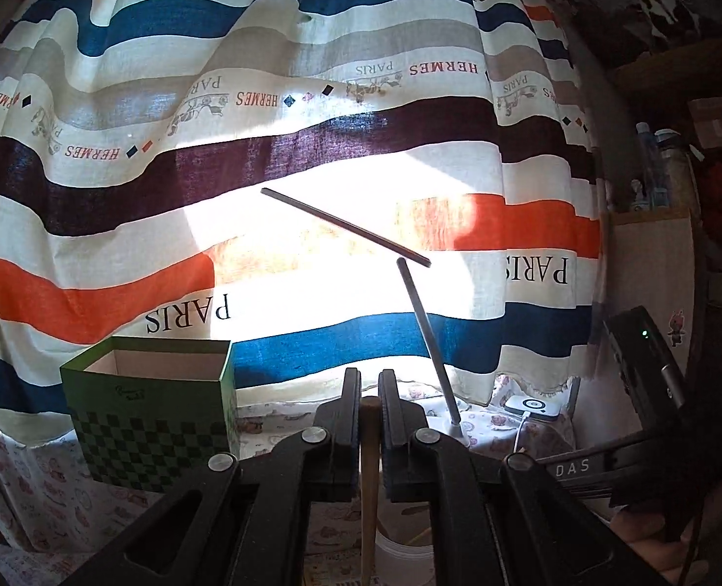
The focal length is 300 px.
Looking through the camera, the curtain at (318,118) is about 35 cm away.
Depth comparison of the lamp at (430,339) and the green box at (151,412): the farther is the lamp.
Checking the spot at (185,216) against the spot at (284,162), the farther from the camera turns out to be the spot at (284,162).
